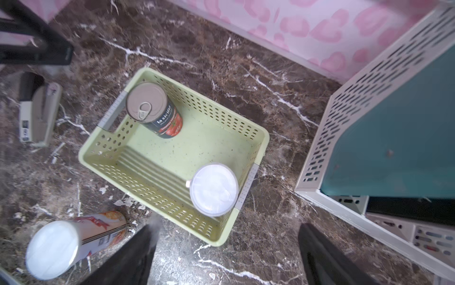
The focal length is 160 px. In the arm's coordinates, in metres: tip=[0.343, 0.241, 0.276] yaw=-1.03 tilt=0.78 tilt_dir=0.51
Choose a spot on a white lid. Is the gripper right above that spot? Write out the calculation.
White lid: at (214, 185)
Spot straight below the gripper: (224, 214)
Gap right in the image ≈ -0.014 m
Gap up in the image ≈ 0.034 m
Image right, in the arm's axes = (cos(yaw), sin(yaw)) = (cos(-1.03), sin(-1.03)) = (0.515, -0.857)
Image up, in the arm's axes = (-sin(yaw), cos(yaw)) = (0.857, 0.515)
Move = gap right × image right + gap up × image up = -0.014 × (0.515, -0.857) + 0.034 × (0.857, 0.515) = (0.022, 0.030) m
New position = tip + move = (0.343, 0.241) + (0.022, 0.030) = (0.365, 0.271) m
Distance to move = √(0.022² + 0.030²) = 0.037 m
Lined up (within 0.02 m)? 0.037 ≥ 0.02, so no
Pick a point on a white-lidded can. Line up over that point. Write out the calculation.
White-lidded can: at (68, 240)
Spot straight below the gripper: (224, 214)
Gap right in the image ≈ -0.213 m
Gap up in the image ≈ -0.034 m
Image right, in the arm's axes = (cos(yaw), sin(yaw)) = (cos(-1.03), sin(-1.03)) = (0.515, -0.857)
Image up, in the arm's axes = (-sin(yaw), cos(yaw)) = (0.857, 0.515)
Move = gap right × image right + gap up × image up = -0.213 × (0.515, -0.857) + (-0.034) × (0.857, 0.515) = (-0.139, 0.165) m
New position = tip + move = (0.343, 0.241) + (-0.139, 0.165) = (0.204, 0.406) m
Distance to move = √((-0.139)² + 0.165²) = 0.216 m
Lined up already (within 0.02 m)? 0.216 ≥ 0.02, so no
